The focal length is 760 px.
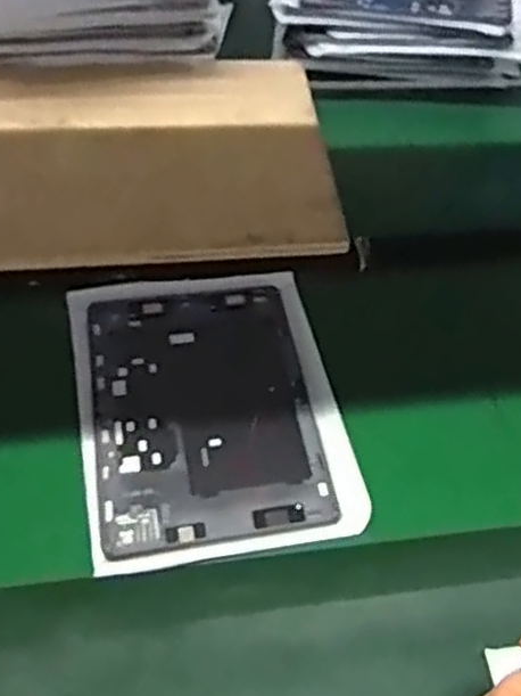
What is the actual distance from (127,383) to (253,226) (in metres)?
0.202

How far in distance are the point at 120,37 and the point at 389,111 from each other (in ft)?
1.010

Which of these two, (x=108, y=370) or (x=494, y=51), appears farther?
(x=494, y=51)

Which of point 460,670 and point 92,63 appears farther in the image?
point 92,63

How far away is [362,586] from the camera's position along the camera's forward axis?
502mm

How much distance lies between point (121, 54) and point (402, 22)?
0.330 metres

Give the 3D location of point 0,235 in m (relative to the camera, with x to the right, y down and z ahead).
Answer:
(-0.227, -0.096, 0.732)

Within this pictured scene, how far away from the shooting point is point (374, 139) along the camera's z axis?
2.893ft

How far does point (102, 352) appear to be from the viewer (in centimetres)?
65.1

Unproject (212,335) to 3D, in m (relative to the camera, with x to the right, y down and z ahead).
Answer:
(-0.039, -0.008, 0.671)

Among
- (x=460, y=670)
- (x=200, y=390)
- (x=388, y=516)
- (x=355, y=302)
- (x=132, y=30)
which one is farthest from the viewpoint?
(x=132, y=30)

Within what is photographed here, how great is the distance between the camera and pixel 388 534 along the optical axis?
1.724 feet

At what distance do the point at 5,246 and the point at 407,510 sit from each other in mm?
431

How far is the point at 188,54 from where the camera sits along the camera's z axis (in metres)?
0.931

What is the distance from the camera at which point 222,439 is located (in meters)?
0.591

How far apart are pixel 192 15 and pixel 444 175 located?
41.2cm

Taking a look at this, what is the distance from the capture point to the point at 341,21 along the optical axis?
0.964 metres

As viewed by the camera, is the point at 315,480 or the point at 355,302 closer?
the point at 315,480

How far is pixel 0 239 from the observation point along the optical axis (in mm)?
730

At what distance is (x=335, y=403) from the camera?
2.004 ft

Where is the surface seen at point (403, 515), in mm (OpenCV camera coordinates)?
(104, 121, 536)

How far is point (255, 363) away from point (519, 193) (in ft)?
2.162

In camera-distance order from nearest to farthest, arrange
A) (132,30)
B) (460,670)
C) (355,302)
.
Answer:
(460,670), (355,302), (132,30)
